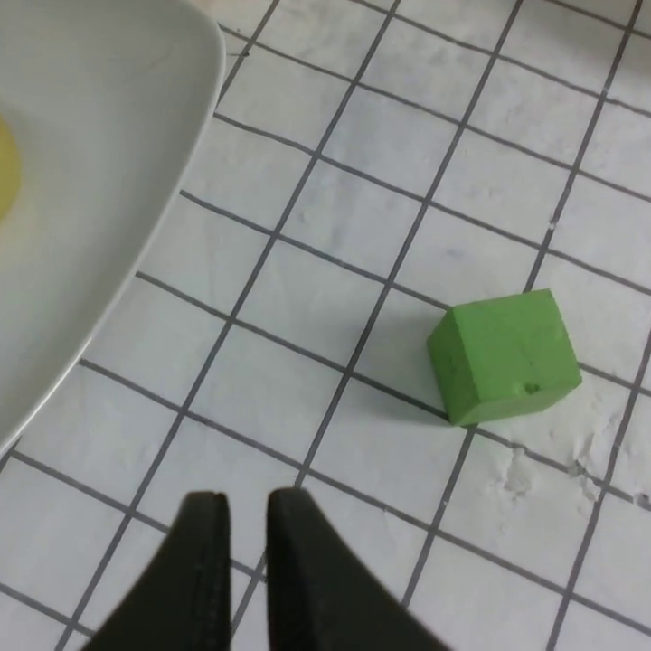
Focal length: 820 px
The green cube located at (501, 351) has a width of 4.5 cm.
